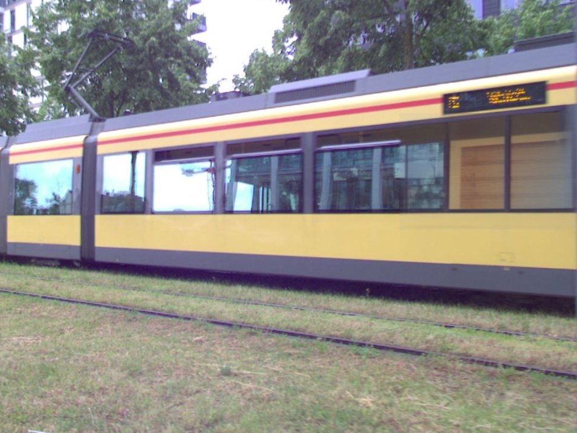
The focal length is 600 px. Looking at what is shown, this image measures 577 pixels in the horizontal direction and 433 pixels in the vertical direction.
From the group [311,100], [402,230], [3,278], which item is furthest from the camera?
[3,278]

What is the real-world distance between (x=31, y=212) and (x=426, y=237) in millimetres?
9384

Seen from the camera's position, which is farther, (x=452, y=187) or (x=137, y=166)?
(x=137, y=166)

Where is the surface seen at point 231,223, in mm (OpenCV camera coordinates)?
(-990, 109, 10335)

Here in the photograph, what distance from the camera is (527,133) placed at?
25.9ft

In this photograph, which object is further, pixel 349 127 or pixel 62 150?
pixel 62 150

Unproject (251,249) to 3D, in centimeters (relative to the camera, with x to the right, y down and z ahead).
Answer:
(-64, 54, 1013)

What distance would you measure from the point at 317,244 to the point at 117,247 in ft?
15.1

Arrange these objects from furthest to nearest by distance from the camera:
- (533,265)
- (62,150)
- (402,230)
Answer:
(62,150) → (402,230) → (533,265)

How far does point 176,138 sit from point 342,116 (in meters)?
3.40

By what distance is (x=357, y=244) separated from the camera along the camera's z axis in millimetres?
9126

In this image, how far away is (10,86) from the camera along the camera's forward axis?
960 inches

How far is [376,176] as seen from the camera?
29.7ft

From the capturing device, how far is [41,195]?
13436mm

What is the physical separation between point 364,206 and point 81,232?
21.4 ft

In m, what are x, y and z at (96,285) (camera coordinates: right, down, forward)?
(-3.42, 1.21, 10.44)

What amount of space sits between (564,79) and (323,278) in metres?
4.06

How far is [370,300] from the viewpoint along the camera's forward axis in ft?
29.2

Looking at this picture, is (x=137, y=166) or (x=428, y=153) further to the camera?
(x=137, y=166)

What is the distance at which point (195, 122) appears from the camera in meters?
10.9

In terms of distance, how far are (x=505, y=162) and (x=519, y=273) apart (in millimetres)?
1354

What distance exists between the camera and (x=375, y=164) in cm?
902

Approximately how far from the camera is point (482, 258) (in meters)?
8.23
